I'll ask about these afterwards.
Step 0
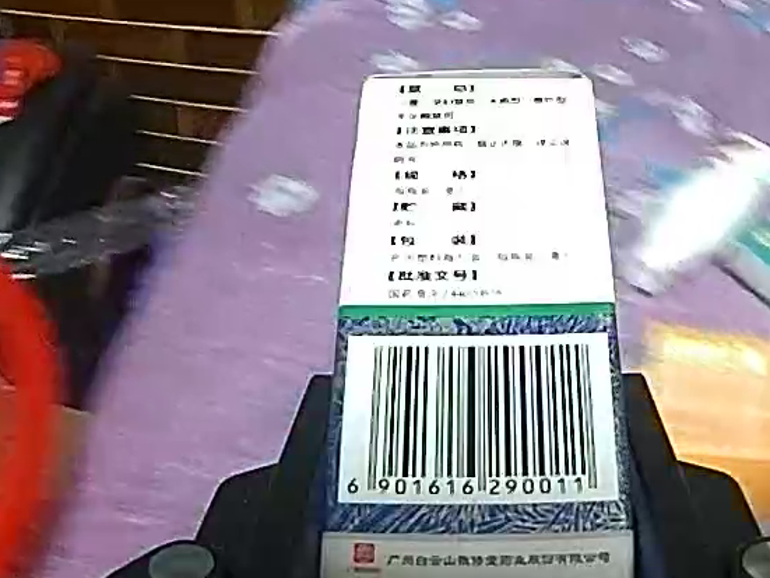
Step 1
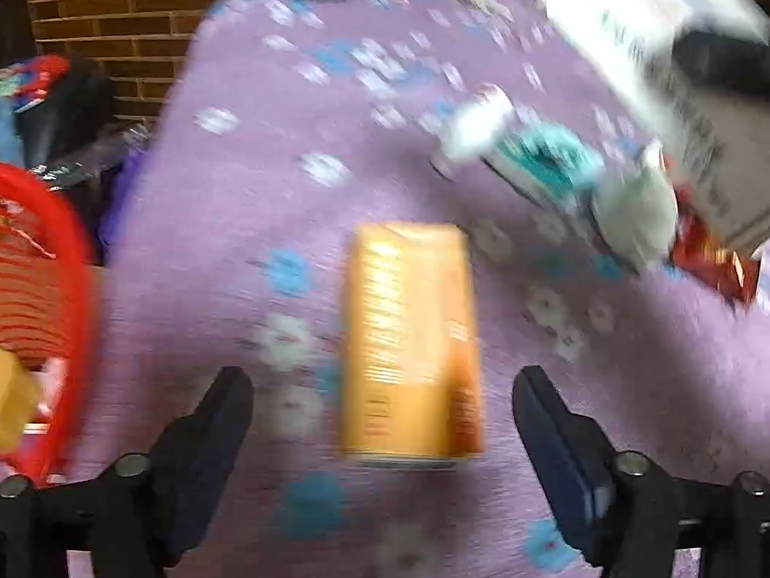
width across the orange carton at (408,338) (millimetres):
51
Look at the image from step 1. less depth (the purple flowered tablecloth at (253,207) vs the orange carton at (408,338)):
orange carton
